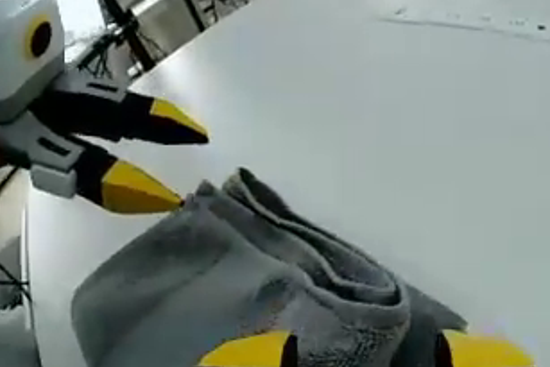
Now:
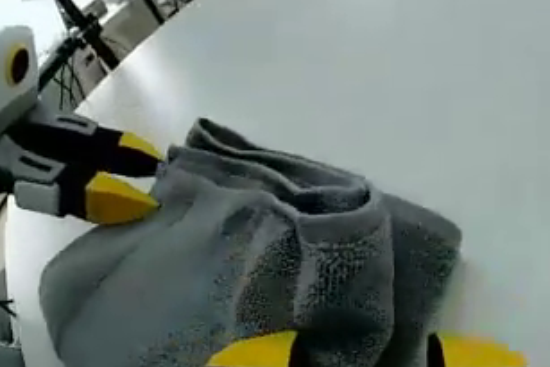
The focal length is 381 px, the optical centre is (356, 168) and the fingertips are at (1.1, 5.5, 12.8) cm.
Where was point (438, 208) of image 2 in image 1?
[449, 302]
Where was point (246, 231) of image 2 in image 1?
[279, 302]
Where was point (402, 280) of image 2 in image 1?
[409, 355]
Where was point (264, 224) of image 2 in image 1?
[297, 298]
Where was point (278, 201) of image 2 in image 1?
[315, 284]
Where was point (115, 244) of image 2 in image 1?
[146, 284]
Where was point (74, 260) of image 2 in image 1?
[106, 291]
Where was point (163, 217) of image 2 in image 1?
[194, 262]
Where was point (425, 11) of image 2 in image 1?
[462, 84]
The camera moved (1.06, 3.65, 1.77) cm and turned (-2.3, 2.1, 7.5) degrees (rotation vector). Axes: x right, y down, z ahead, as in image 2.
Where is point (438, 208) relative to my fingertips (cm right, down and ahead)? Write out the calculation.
Same point in image 1: (449, 302)
Lens distortion: too large to triangulate
Estimated depth ≈ 17.2 cm
Right of the camera = (x - centre x) * depth / focal length = (438 - 356) * 17.2 / 381 = 3.7 cm
Down from the camera = (y - centre y) * depth / focal length = (208 - 168) * 17.2 / 381 = 1.8 cm
Offset = (right, down, depth) - fingertips = (3.7, 1.8, 17.2) - (1.1, 5.5, 12.8) = (2.6, -3.7, 4.4) cm
Between the fingers? no
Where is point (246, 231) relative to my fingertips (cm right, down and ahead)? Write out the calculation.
Same point in image 1: (279, 302)
Lens distortion: too large to triangulate
Estimated depth ≈ 14.4 cm
Right of the camera ≈ -4.3 cm
Down from the camera ≈ 2.5 cm
Offset = (right, down, depth) - fingertips = (-4.3, 2.5, 14.4) - (1.1, 5.5, 12.8) = (-5.4, -3.0, 1.6) cm
Between the fingers? no
